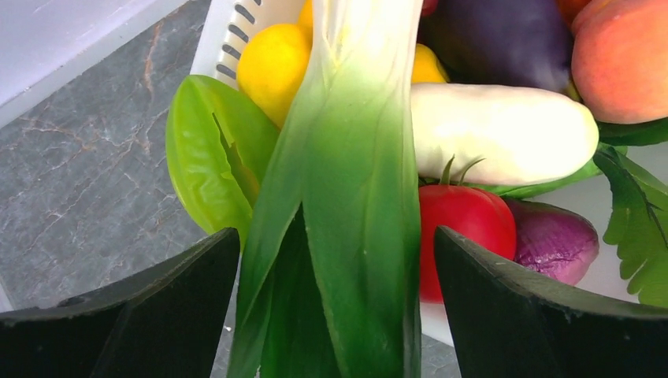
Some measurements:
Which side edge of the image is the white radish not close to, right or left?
left
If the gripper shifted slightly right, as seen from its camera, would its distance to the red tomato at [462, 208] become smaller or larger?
smaller
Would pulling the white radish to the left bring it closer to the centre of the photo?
yes
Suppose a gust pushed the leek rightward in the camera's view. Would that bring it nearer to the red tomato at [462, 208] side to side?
yes
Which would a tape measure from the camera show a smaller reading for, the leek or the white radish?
the leek
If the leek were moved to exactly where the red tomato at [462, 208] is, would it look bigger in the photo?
no
